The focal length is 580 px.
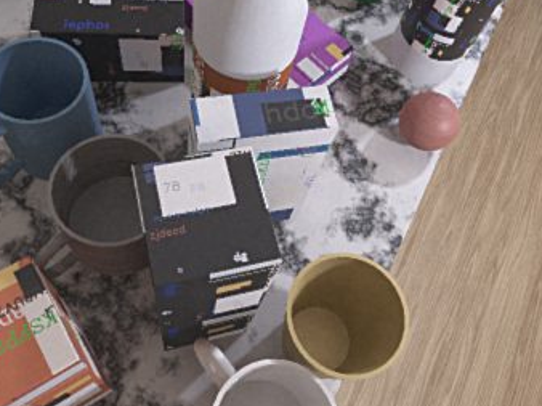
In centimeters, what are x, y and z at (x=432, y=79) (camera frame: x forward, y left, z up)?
(59.5, -16.7, 12.8)

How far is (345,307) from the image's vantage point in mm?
472

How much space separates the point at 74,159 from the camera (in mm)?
449

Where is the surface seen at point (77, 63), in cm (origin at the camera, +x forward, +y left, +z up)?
(45.1, 15.2, 11.0)

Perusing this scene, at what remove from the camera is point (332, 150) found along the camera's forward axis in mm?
556

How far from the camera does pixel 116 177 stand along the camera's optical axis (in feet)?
1.68

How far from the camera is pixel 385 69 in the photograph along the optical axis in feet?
1.98

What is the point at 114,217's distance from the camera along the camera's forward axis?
497 mm

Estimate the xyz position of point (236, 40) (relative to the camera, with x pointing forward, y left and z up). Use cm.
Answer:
(35.9, 2.2, 10.2)

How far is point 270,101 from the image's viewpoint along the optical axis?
1.221ft

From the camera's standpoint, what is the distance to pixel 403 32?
57.0 cm

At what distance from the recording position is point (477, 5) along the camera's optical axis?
49.2 centimetres
